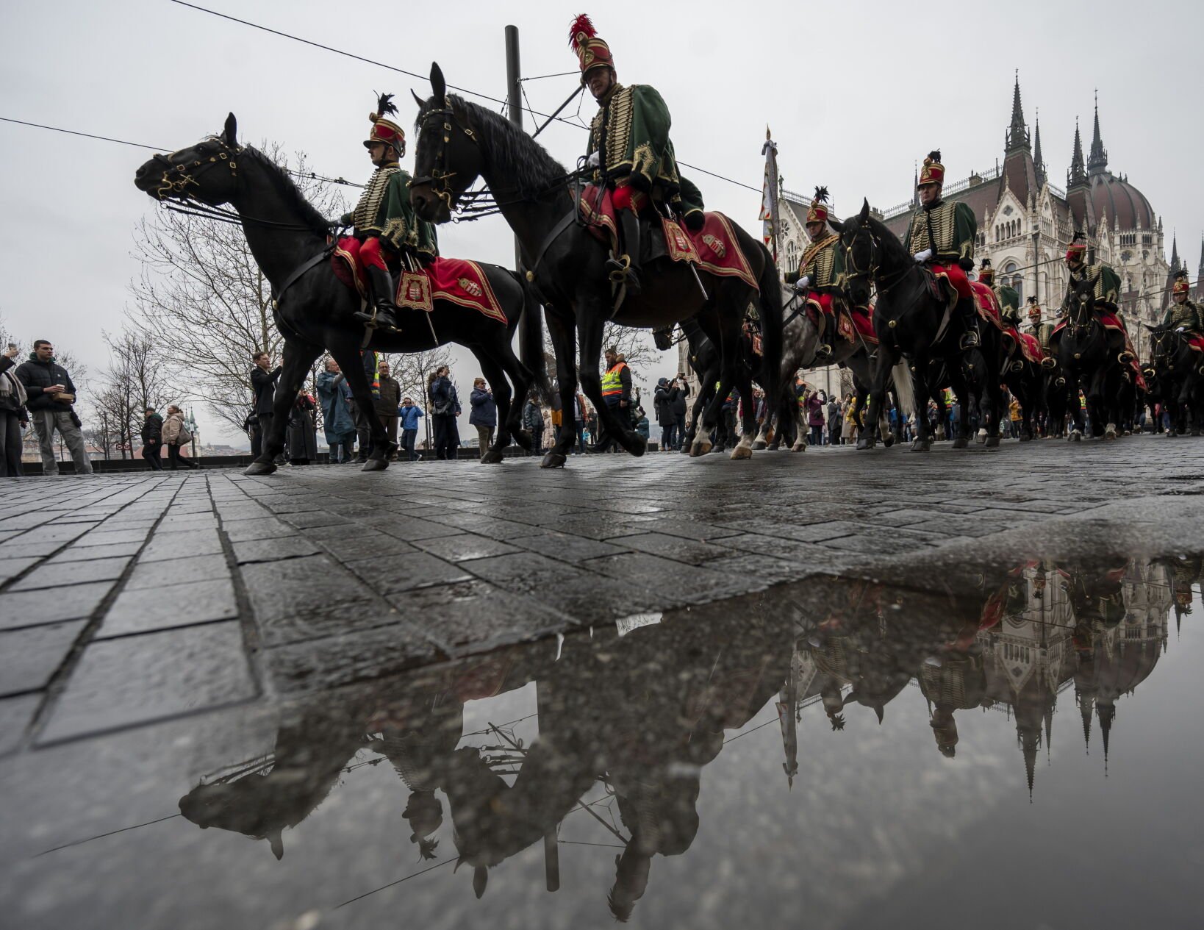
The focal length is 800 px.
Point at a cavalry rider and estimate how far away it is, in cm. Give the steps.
Location: (628, 151)
Edge pixels: (583, 13), (638, 290)
Apparent span = √((638 − 583)² + (290 − 13)²) = 282 px
True span ≈ 140.5 cm
Depth = focal length × true span ÷ apparent span = 800 × 140.5 ÷ 282 = 398.6 cm
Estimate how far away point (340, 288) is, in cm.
463.4
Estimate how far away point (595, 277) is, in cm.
393.9
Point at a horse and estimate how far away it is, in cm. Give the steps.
Location: (332, 301)
Edge pixels: (148, 160), (528, 435)
Apparent span = √((528 − 148)² + (435 − 160)²) = 469 px
True span ≈ 280.5 cm
Depth = focal length × true span ÷ apparent span = 800 × 280.5 ÷ 469 = 478.5 cm
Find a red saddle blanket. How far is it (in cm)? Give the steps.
Location: (677, 239)
Edge pixels: (581, 207), (751, 269)
Apparent span = √((751 − 581)² + (269 − 207)²) = 181 px
True span ≈ 100.5 cm
Depth = focal length × true span ÷ apparent span = 800 × 100.5 ÷ 181 = 444.2 cm
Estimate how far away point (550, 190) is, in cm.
416.3
